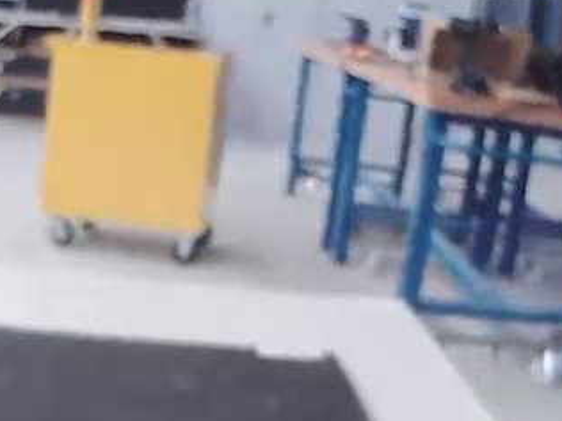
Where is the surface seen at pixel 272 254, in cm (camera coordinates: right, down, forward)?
(-3.4, 19.1, 422.1)

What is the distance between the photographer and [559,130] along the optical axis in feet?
9.537

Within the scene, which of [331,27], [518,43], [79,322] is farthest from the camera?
[331,27]

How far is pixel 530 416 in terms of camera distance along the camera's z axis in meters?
2.950

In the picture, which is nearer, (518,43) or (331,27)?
(518,43)

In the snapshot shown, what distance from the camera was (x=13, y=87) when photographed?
6.496 meters

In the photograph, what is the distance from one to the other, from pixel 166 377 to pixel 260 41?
601.6cm

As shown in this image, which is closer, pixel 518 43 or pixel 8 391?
pixel 8 391

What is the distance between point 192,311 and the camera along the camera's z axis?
1.075m

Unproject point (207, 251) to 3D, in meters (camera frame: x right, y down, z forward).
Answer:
(-0.311, 0.173, 4.153)

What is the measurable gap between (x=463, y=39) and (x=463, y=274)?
97.5 cm

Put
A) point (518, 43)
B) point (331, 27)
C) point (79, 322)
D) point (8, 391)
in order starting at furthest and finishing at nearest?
point (331, 27) > point (518, 43) > point (79, 322) > point (8, 391)

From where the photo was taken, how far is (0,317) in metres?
0.961

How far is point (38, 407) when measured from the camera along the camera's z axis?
74.7 cm

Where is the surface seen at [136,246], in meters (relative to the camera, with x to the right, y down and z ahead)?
(-0.602, 0.148, 4.067)

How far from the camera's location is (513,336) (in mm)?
3650

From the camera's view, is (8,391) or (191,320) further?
(191,320)

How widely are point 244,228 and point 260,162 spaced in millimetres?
1668

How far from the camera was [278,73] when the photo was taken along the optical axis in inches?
266.76

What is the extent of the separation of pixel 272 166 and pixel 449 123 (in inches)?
127.76

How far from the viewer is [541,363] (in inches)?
131.60

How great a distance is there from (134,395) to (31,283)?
0.341 meters

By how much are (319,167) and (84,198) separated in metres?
2.212
